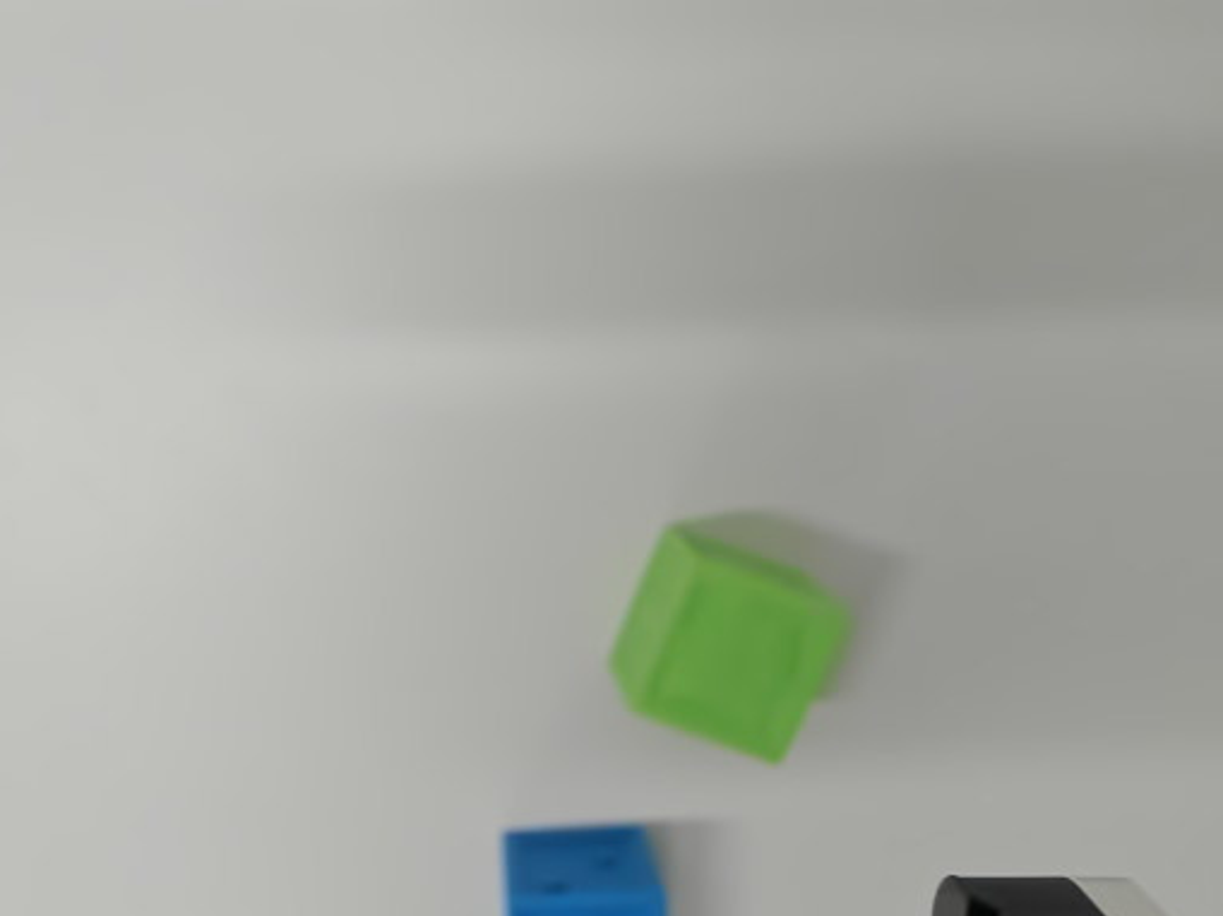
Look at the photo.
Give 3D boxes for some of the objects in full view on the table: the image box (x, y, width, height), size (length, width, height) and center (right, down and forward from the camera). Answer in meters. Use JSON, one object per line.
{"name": "green cube", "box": [610, 524, 238, 238], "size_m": [0.062, 0.060, 0.050], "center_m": [0.037, 0.060, 0.421]}

